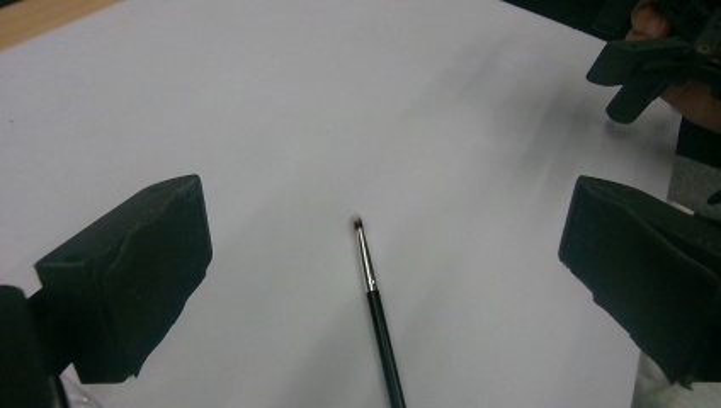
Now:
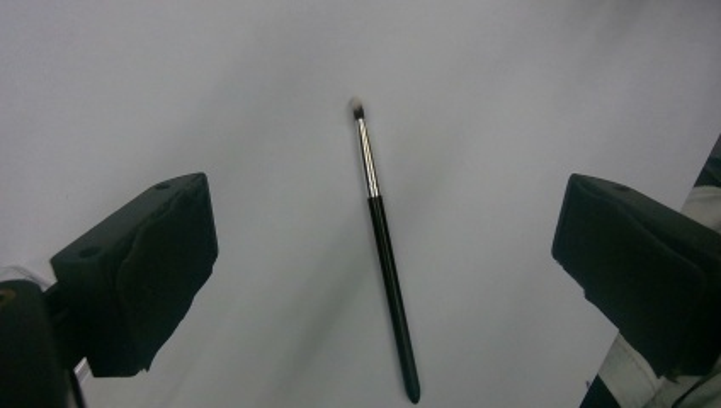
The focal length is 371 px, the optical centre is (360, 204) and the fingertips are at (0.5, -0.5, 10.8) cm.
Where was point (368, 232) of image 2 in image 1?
[367, 324]
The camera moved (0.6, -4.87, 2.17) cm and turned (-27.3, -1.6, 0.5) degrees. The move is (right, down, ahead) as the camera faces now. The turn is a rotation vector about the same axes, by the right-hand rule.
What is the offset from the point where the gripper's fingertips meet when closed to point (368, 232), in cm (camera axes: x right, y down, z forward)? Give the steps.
In image 1: (367, 324)
Lens distortion: small
With the camera's turn undone = (367, 324) rotated by (27.3, 1.6, -0.5) degrees = (377, 143)
Disparity in y = 143 - 232 = -89 px
Pixels from centre = 143 - 204 = -61 px
Depth = (focal length * move down - pixels from centre * move ahead) / disparity = (371 * (-4.87) - (-61) * 2.17) / (-89) = (-1806.77 - (-132.37)) / (-89) = -1674.4 / (-89) = 18.8 cm
Right of the camera = (x - centre x) * depth / focal length = (368 - 360) * 18.8 / 371 = 0.4 cm
Down from the camera = (y - centre y) * depth / focal length = (232 - 204) * 18.8 / 371 = 1.4 cm
From the fingertips = (right, down, depth) - fingertips = (0.4, 1.4, 18.8) - (0.5, -0.5, 10.8) = (-0.1, 1.9, 8.0) cm
Between the fingers? no
